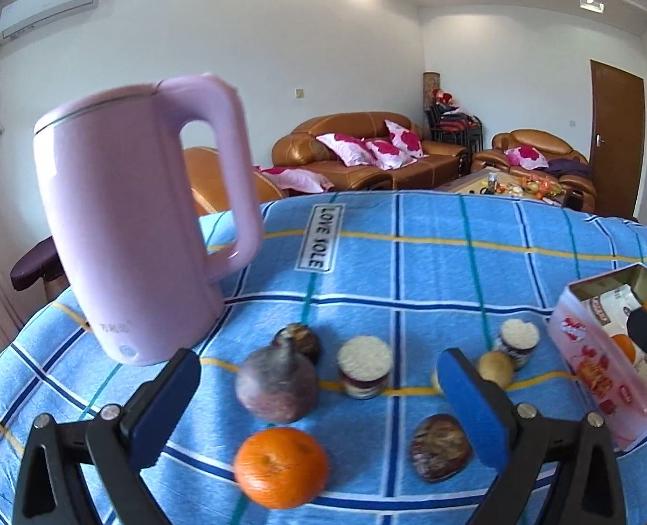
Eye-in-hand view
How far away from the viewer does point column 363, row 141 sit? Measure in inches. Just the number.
90.8
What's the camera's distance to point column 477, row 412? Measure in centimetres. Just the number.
7.2
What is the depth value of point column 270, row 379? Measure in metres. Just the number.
0.144
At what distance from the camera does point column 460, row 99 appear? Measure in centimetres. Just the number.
335.1
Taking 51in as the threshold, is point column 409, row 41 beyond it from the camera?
Yes
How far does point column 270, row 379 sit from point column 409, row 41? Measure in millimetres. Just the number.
4574
